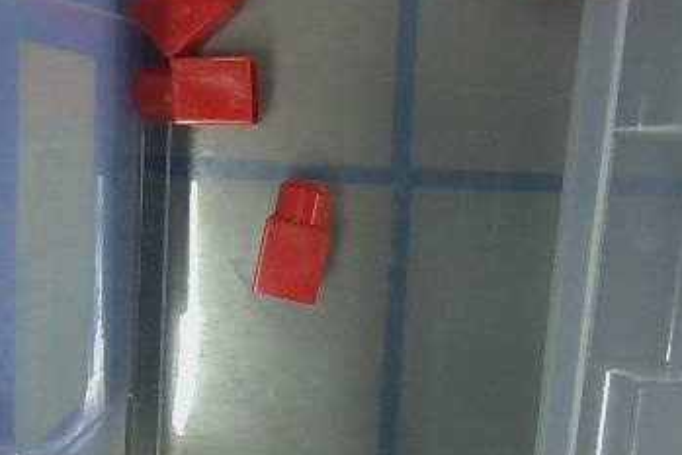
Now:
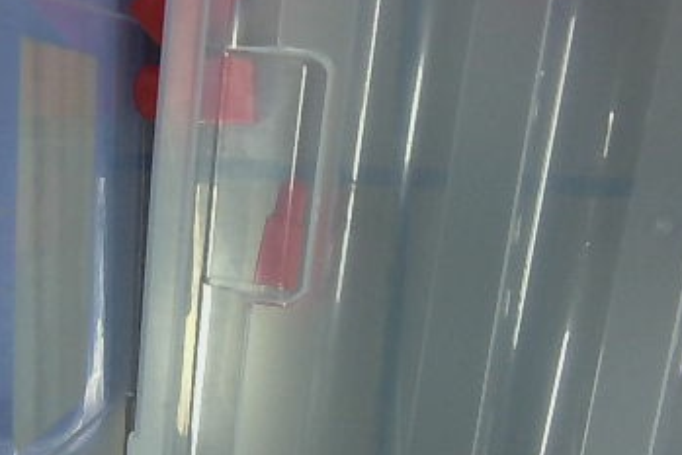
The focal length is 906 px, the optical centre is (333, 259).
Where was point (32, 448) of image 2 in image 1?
[33, 451]
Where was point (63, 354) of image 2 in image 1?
[64, 357]
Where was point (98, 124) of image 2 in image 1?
[97, 125]
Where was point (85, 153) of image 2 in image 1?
[84, 155]
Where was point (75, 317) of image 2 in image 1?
[75, 319]
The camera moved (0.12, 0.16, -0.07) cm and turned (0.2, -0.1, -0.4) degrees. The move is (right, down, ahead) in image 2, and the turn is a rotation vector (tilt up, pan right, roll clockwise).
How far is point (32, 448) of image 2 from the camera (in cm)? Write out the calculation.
Match in image 1: (33, 451)
Lens distortion: small
Without the rotation = (33, 451) rotated by (-0.2, 0.1, 0.4) degrees = (33, 452)
Parallax in y = 452 - 448 = 4 px, too small to triangulate
Estimated depth: about 34.5 cm
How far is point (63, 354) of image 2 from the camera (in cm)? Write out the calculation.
Match in image 1: (64, 357)
Lens distortion: small
Without the rotation = (64, 357) rotated by (-0.2, 0.1, 0.4) degrees = (65, 358)
Parallax in y = 358 - 354 = 4 px, too small to triangulate
Estimated depth: about 37.5 cm
